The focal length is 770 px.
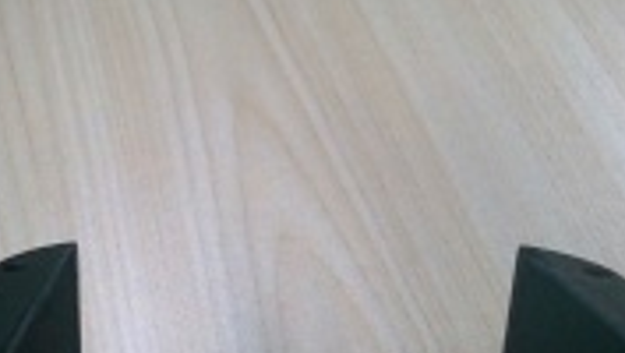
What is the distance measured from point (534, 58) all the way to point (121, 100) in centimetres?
10.1

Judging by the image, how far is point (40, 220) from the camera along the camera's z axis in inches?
7.20

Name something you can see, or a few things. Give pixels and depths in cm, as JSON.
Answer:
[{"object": "table", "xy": [386, 82], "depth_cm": 18.9}]

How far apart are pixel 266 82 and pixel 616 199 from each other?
84 millimetres

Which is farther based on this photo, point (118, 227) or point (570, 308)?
point (118, 227)

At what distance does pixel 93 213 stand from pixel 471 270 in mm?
88

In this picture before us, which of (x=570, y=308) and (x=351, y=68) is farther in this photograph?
(x=351, y=68)

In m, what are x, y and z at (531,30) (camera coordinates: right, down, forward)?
(0.050, -0.034, 0.191)

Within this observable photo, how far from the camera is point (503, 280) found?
15.8 cm

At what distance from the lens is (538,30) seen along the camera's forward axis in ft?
0.624

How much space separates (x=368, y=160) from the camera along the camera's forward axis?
0.584 feet

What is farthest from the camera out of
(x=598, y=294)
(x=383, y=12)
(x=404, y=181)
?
(x=383, y=12)

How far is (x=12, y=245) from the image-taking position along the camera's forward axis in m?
0.180

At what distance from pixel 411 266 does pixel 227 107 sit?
0.063m

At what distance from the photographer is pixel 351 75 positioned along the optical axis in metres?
0.192

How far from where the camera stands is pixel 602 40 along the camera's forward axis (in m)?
0.186

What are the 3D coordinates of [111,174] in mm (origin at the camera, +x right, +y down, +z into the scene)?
(-50, -1, 187)

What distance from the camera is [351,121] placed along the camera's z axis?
0.184 metres
